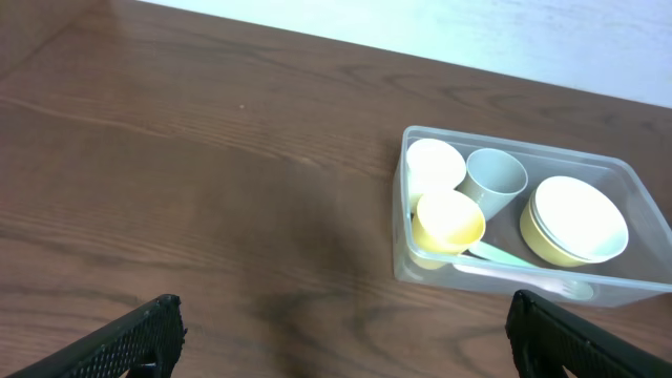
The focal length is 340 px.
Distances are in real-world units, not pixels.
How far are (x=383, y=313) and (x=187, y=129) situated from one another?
1.273 ft

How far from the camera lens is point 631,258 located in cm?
42.7

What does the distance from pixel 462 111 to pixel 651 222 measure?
1.056 feet

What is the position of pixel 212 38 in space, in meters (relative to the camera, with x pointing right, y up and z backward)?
(-0.246, 0.295, -0.661)

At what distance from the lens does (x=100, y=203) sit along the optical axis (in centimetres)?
42.8

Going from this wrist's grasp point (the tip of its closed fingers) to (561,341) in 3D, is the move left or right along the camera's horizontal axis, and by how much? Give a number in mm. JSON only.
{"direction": "right", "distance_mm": 49}

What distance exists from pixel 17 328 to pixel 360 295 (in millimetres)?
353

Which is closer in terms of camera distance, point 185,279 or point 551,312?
point 551,312

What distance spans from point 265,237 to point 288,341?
0.420 ft

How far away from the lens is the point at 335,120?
571 millimetres

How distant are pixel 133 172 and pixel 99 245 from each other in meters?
0.109

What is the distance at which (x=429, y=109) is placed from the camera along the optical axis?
24.33 inches

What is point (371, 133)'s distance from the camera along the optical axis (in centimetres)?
56.3

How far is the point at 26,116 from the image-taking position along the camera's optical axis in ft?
1.616

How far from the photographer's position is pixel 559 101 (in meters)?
0.687

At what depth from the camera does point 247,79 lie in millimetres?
603

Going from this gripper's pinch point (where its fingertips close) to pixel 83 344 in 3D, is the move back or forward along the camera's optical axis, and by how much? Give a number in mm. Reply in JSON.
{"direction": "back", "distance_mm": 30}

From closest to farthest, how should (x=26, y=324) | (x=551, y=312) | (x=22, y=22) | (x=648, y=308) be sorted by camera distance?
(x=551, y=312), (x=26, y=324), (x=648, y=308), (x=22, y=22)

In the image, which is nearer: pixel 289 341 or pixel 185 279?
pixel 289 341

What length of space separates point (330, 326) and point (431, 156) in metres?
0.236

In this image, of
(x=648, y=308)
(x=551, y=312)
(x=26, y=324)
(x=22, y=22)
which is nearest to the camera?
(x=551, y=312)

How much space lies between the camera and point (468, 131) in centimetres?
59.6

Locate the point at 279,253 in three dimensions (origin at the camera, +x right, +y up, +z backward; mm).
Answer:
(-72, -79, -421)

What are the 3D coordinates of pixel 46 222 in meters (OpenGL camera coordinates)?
(-0.350, -0.039, -0.404)

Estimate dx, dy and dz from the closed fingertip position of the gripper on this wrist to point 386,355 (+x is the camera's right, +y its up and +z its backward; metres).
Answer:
(0.053, -0.146, -0.272)

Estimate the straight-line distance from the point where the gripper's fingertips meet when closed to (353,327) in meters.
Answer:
0.310

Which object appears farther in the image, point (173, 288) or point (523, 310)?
point (173, 288)
